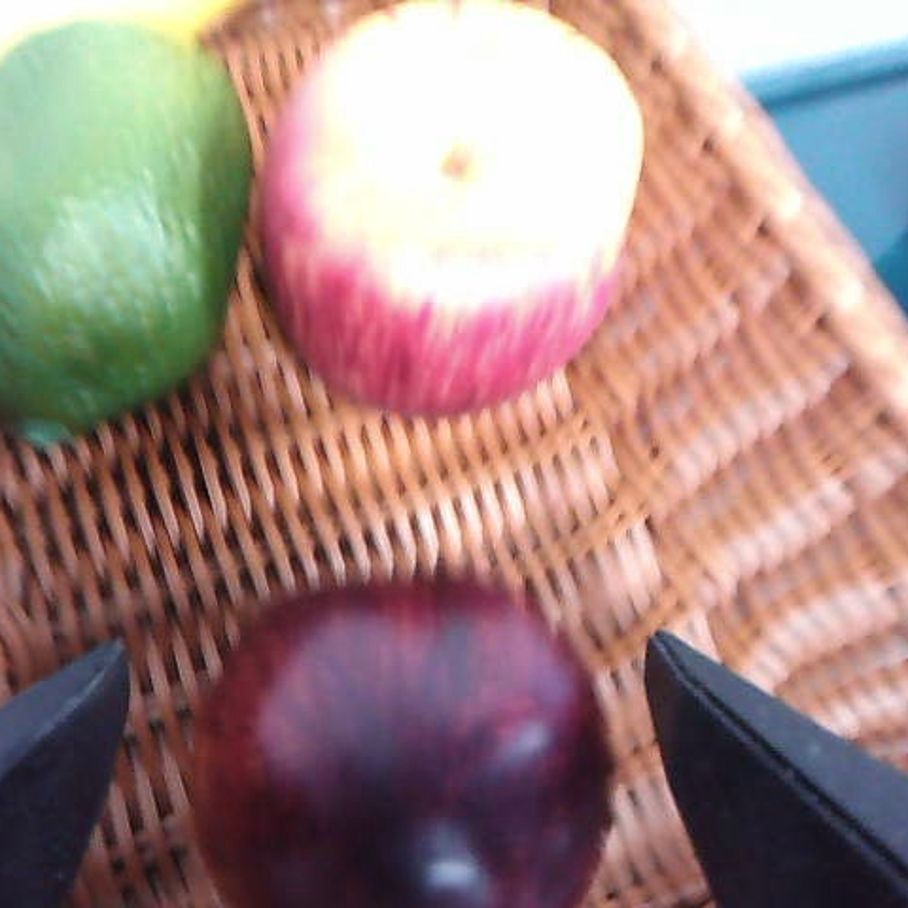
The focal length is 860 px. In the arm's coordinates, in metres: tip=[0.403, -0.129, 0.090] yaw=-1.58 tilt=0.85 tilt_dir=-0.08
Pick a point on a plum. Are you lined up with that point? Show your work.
Plum: at (405, 746)
Spot straight below the gripper: (397, 661)
Offset right in the image: about 0.000 m
Offset up in the image: about -0.013 m
Image right, in the arm's axes = (cos(yaw), sin(yaw)) = (cos(-1.58), sin(-1.58)) = (-0.009, -1.000)
Image up, in the arm's axes = (-sin(yaw), cos(yaw)) = (1.000, -0.009)
Move = offset right * image right + offset up * image up = 0.000 * (-0.009, -1.000) + (-0.013) * (1.000, -0.009) = (-0.013, 0.000) m
New position = tip + move = (0.403, -0.129) + (-0.013, 0.000) = (0.390, -0.129) m
Distance to move = sqrt((-0.013)^2 + 0.000^2) = 0.013 m
Lined up (within 0.02 m)? 0.013 < 0.02, so yes
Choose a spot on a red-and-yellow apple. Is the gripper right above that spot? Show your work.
Red-and-yellow apple: at (453, 197)
Spot straight below the gripper: (397, 661)
Offset right in the image: about 0.008 m
Offset up in the image: about 0.071 m
Image right, in the arm's axes = (cos(yaw), sin(yaw)) = (cos(-1.58), sin(-1.58)) = (-0.009, -1.000)
Image up, in the arm's axes = (-sin(yaw), cos(yaw)) = (1.000, -0.009)
Move = offset right * image right + offset up * image up = 0.008 * (-0.009, -1.000) + 0.071 * (1.000, -0.009) = (0.071, -0.009) m
New position = tip + move = (0.403, -0.129) + (0.071, -0.009) = (0.474, -0.138) m
Distance to move = sqrt(0.071^2 + (-0.009)^2) = 0.072 m
Lined up (within 0.02 m)? 0.072 >= 0.02, so no
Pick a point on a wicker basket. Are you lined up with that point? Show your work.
Wicker basket: at (753, 473)
Spot straight below the gripper: (397, 661)
Offset right in the image: about 0.074 m
Offset up in the image: about 0.046 m
Image right, in the arm's axes = (cos(yaw), sin(yaw)) = (cos(-1.58), sin(-1.58)) = (-0.009, -1.000)
Image up, in the arm's axes = (-sin(yaw), cos(yaw)) = (1.000, -0.009)
Move = offset right * image right + offset up * image up = 0.074 * (-0.009, -1.000) + 0.046 * (1.000, -0.009) = (0.045, -0.074) m
New position = tip + move = (0.403, -0.129) + (0.045, -0.074) = (0.448, -0.203) m
Distance to move = sqrt(0.045^2 + (-0.074)^2) = 0.087 m
Lined up (within 0.02 m)? 0.087 >= 0.02, so no
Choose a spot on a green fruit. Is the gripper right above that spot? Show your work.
Green fruit: at (86, 220)
Spot straight below the gripper: (397, 661)
Offset right in the image: about -0.053 m
Offset up in the image: about 0.072 m
Image right, in the arm's axes = (cos(yaw), sin(yaw)) = (cos(-1.58), sin(-1.58)) = (-0.009, -1.000)
Image up, in the arm's axes = (-sin(yaw), cos(yaw)) = (1.000, -0.009)
Move = offset right * image right + offset up * image up = -0.053 * (-0.009, -1.000) + 0.072 * (1.000, -0.009) = (0.072, 0.052) m
New position = tip + move = (0.403, -0.129) + (0.072, 0.052) = (0.475, -0.077) m
Distance to move = sqrt(0.072^2 + 0.052^2) = 0.089 m
Lined up (within 0.02 m)? 0.089 >= 0.02, so no
